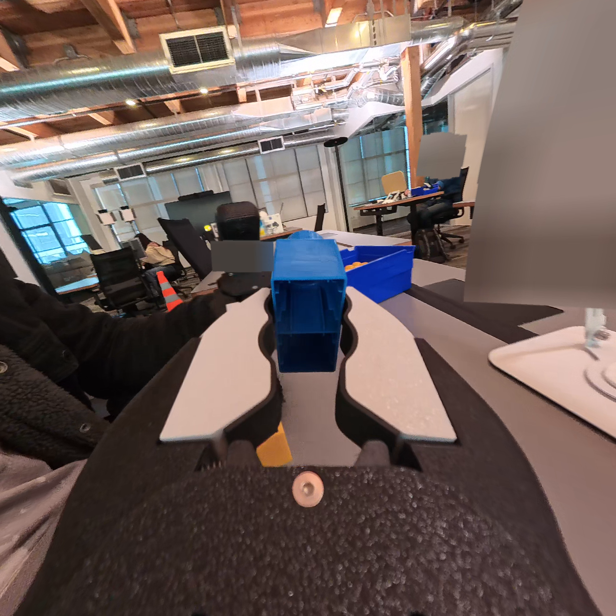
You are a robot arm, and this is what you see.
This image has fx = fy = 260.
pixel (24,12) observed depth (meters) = 2.66
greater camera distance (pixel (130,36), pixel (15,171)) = pixel (15,171)
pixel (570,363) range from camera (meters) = 0.30
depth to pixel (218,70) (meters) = 2.91
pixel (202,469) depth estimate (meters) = 0.06
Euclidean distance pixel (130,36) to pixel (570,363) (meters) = 5.00
